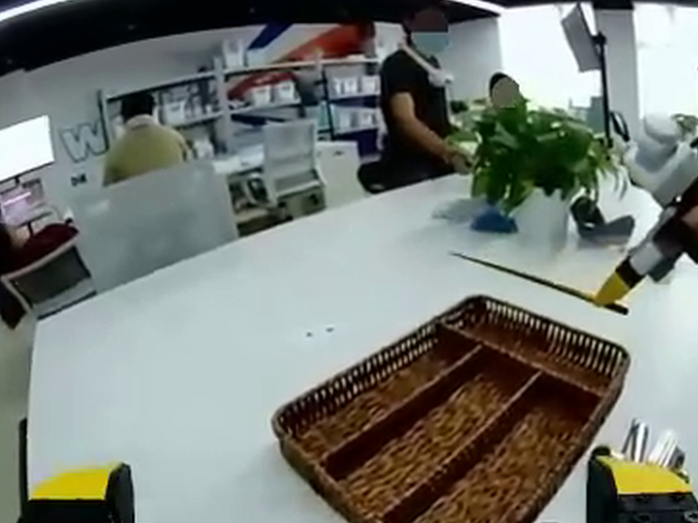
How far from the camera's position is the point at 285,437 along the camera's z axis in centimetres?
36.4

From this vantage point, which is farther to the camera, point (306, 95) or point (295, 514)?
point (306, 95)

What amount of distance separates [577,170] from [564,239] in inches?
8.14

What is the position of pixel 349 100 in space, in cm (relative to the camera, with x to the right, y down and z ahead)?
(0.4, -211.1, 505.4)

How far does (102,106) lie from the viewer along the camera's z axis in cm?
372.4

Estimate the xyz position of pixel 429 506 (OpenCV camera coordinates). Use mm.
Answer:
(74, 218, 312)

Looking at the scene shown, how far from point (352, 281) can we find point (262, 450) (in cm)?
42.9

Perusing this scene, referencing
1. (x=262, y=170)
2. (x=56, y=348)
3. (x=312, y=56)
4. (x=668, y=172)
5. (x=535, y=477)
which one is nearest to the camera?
(x=668, y=172)

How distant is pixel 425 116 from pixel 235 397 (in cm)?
143.6

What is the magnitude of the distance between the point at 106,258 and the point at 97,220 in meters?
0.109

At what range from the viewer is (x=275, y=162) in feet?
9.121

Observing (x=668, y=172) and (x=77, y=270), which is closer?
(x=668, y=172)

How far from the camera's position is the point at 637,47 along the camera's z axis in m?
3.575

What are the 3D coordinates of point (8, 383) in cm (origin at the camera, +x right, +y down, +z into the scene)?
(-213.9, 70.6, 179.1)

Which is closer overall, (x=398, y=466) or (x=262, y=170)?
(x=398, y=466)

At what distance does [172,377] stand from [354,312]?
315mm

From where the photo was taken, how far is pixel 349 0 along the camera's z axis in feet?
15.016

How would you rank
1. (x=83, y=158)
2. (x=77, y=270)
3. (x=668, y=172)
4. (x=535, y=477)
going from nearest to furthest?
(x=668, y=172) → (x=535, y=477) → (x=77, y=270) → (x=83, y=158)

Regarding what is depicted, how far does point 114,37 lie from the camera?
11.537ft

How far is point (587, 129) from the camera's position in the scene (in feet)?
2.301

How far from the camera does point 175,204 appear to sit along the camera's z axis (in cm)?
108.4

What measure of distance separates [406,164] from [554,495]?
149.1 cm

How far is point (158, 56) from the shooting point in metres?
3.947
